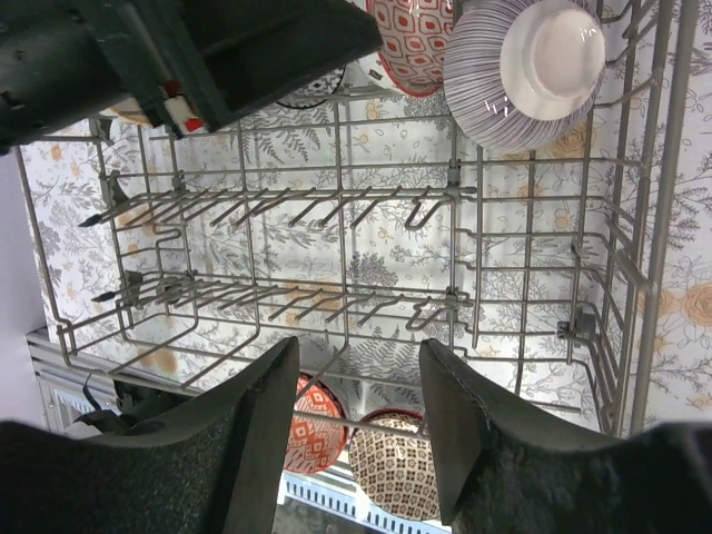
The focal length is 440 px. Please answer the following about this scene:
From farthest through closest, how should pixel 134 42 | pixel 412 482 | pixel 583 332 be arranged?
pixel 412 482, pixel 583 332, pixel 134 42

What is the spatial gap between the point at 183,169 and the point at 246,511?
0.51 m

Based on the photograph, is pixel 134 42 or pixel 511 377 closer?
pixel 134 42

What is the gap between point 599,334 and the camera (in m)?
0.38

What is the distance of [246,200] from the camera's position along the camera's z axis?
491 mm

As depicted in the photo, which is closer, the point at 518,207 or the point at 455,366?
the point at 455,366

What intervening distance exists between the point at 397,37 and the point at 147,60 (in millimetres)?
268

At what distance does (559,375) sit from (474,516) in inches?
15.47

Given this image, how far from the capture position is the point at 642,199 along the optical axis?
0.22m

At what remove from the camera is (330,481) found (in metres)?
0.57

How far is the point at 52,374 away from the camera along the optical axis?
74.6 cm

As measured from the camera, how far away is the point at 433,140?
40.9 cm

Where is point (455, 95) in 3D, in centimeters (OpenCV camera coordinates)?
(6.5, -12.1, 29.6)

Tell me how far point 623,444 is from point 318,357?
50.2 centimetres

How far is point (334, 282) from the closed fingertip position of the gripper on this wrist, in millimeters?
344

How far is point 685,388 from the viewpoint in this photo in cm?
38.8

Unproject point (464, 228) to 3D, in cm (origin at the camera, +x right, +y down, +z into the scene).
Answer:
(10.1, -4.2, 41.9)

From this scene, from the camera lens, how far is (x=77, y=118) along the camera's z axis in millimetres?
181

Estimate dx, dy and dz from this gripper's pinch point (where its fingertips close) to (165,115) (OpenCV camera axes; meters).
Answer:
(-0.073, -0.078, 0.014)

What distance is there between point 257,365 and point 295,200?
1.302 ft

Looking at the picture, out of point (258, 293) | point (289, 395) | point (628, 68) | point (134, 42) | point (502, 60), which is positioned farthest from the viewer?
point (258, 293)

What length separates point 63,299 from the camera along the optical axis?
681mm

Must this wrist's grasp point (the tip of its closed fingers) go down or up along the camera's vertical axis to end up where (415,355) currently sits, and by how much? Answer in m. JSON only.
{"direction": "down", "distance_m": 0.073}

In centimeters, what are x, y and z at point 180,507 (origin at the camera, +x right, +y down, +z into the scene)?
(-2.5, 3.3, 6.1)

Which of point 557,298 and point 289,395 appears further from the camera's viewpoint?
point 557,298

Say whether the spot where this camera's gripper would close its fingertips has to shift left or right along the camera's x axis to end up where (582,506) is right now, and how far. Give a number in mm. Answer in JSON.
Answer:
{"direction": "right", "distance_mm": 25}

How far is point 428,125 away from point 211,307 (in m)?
0.36
